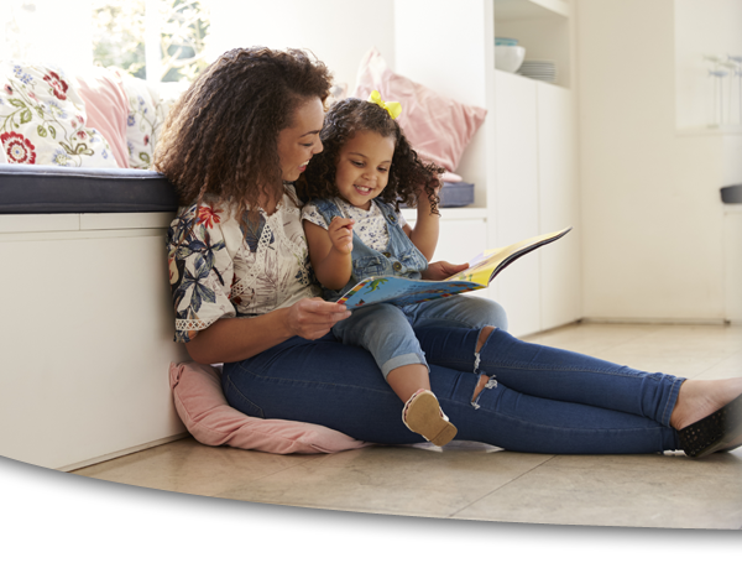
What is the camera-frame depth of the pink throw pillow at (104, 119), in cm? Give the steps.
Opposite edges: (97, 67), (122, 168)
Physical size parallel to the image plane ~ 27.5 cm
Apparent size = sqrt((122 - 97)**2 + (168 - 67)**2) = 104 px
Focal length ~ 820 px
Distance = focal length * physical size / apparent size = 820 * 27.5 / 104 = 216.8 cm
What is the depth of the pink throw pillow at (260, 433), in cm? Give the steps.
Opposite edges: (171, 363), (342, 451)
Physical size parallel to the image plane ~ 35.0 cm
Apparent size = sqrt((342 - 171)**2 + (451 - 363)**2) = 192 px
Distance = focal length * physical size / apparent size = 820 * 35.0 / 192 = 149.5 cm
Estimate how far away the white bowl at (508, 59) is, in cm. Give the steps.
Opposite edges: (494, 56), (524, 56)
Physical size parallel to the image plane ~ 11.1 cm
Apparent size = 524 - 494 = 30 px
Distance = focal length * physical size / apparent size = 820 * 11.1 / 30 = 303.4 cm
